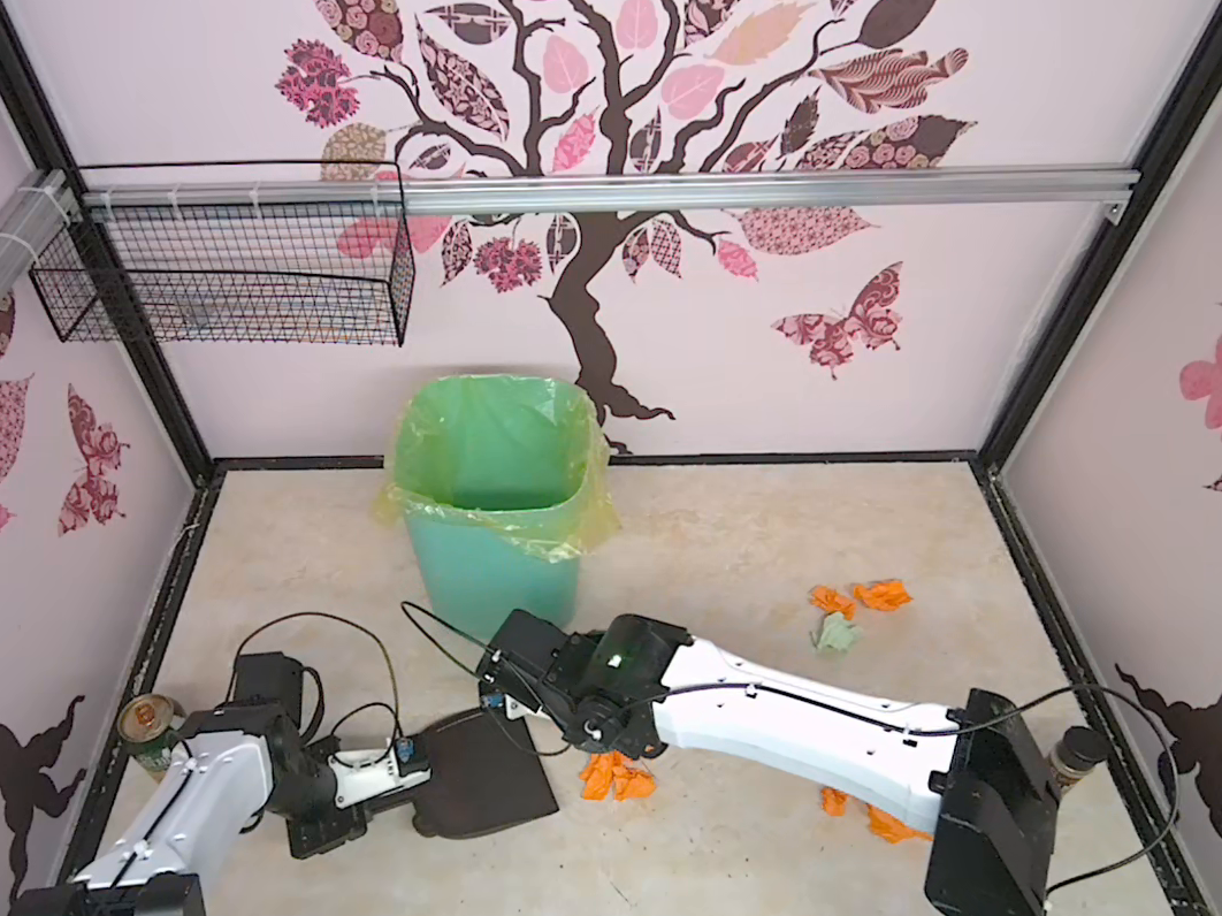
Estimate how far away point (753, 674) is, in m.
0.541
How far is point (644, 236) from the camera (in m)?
1.016
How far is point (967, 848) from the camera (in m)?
0.450
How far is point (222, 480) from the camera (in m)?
1.212
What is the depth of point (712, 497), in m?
1.193
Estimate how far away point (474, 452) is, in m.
1.027
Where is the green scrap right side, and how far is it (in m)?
(837, 633), 1.030 m
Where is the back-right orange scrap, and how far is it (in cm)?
(888, 594), 107.8 cm
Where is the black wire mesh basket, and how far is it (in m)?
(326, 272), 0.814 m
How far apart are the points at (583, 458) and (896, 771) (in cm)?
48.9
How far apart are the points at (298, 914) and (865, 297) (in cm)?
99.3
